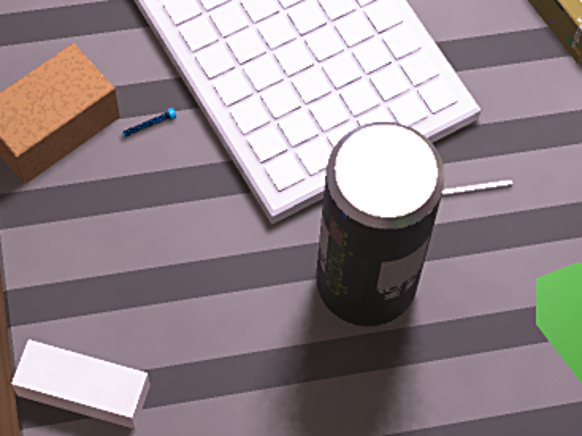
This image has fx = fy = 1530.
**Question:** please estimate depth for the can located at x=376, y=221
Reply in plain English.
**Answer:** 26.3 inches from the camera.

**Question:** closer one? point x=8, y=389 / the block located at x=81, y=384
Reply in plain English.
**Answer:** It's the block located at x=81, y=384.

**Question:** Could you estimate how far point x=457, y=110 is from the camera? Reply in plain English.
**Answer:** Point x=457, y=110 sits about 32.5 inches away.

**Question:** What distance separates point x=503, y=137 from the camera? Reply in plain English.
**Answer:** About 32.9 inches.

